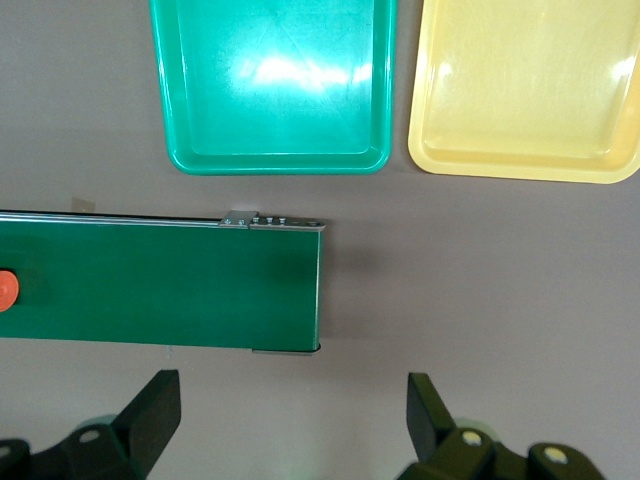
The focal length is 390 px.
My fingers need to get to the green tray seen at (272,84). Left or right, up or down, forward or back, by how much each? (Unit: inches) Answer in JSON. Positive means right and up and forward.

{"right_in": -1.7, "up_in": 8.0, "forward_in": 11.6}

